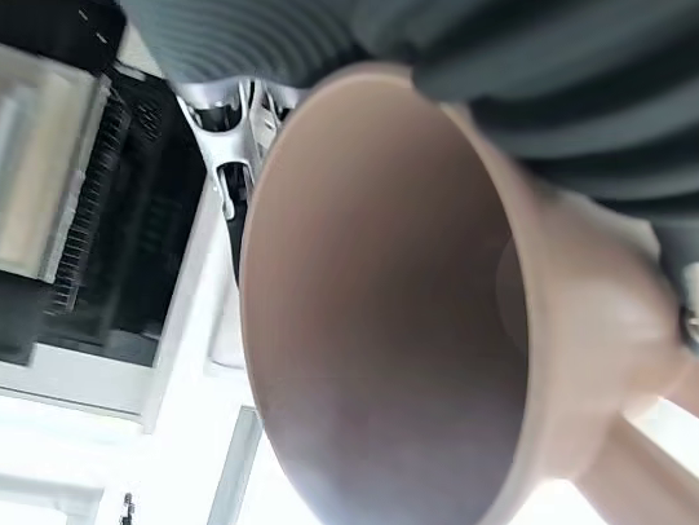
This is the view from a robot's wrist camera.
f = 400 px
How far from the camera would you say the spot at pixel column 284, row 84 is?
Looks like 0.082 meters.
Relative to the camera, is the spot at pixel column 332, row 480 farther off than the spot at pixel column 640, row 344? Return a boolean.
True
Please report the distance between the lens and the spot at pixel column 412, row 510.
Looks like 0.086 meters.
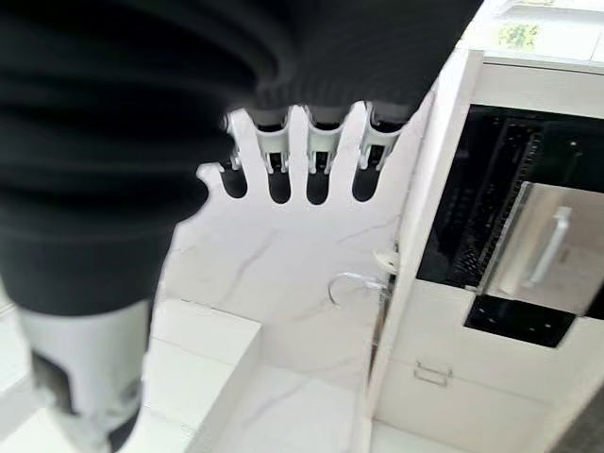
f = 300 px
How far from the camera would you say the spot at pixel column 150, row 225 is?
Looks like 0.062 meters.
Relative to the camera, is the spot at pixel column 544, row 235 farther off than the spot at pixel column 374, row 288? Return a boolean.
False
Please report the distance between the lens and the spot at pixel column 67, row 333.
Looks like 0.061 meters.
